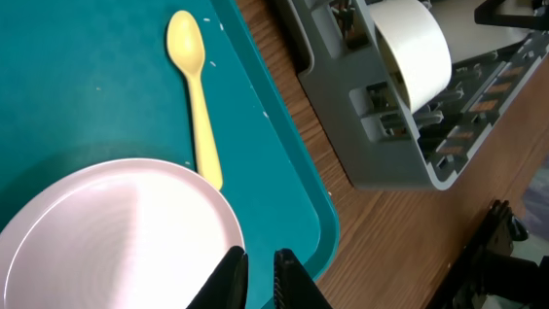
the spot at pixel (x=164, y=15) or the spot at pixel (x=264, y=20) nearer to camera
The spot at pixel (x=164, y=15).
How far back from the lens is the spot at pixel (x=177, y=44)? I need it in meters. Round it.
The depth is 0.26 metres.
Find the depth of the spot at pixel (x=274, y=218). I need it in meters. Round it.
Roughly 0.33 metres from the viewpoint.
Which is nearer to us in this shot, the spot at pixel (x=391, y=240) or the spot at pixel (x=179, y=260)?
Closer: the spot at pixel (x=179, y=260)
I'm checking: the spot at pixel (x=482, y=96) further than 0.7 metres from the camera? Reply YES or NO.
NO
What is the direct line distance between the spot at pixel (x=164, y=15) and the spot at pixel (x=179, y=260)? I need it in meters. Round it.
It comes to 0.21 metres.
